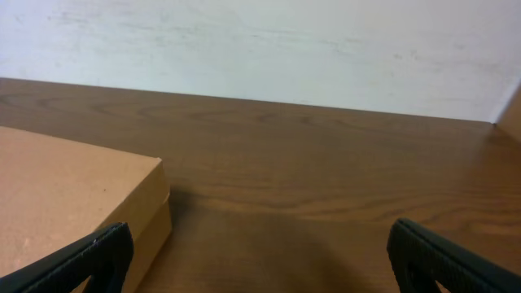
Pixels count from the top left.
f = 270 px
Would a 20 centimetres advance of the TCP along its approach vector fall short of the box at (x=78, y=186)?
nope
Test item: indicate whether the box at (x=78, y=186) is located left or right of the gripper.
left
